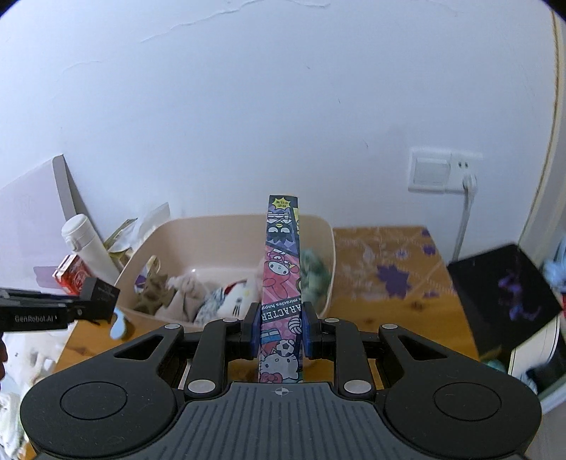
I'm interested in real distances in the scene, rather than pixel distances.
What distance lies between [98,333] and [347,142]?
0.586m

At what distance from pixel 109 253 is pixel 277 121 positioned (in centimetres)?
42.8

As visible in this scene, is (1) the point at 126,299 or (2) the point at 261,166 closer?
(1) the point at 126,299

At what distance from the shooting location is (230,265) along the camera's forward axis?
18.74 inches

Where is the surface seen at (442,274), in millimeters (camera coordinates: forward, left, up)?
(412, -291, -46)

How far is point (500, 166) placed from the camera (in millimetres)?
401

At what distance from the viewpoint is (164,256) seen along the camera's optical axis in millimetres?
441

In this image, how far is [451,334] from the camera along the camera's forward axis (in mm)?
322

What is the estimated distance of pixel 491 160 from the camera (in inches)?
15.68

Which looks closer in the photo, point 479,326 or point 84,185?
point 479,326

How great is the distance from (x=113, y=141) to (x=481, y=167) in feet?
2.550

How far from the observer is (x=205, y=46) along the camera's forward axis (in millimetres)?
336

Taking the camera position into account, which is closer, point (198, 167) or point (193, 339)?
point (193, 339)

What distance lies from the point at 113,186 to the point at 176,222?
258 millimetres

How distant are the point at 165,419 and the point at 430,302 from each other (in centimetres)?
42.8

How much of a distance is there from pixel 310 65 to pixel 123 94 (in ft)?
1.175

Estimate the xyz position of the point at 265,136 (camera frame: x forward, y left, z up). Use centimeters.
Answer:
(44.1, 2.7, 20.0)

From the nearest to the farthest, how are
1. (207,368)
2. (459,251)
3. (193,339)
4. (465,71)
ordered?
1. (207,368)
2. (193,339)
3. (465,71)
4. (459,251)

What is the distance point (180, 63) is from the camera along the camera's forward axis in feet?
1.164

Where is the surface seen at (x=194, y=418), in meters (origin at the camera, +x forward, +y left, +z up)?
(0.046, 0.018, -0.036)

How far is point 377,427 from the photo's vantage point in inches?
1.68

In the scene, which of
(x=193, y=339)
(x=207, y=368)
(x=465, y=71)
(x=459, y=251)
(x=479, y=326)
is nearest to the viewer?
(x=207, y=368)

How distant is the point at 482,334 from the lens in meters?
0.365
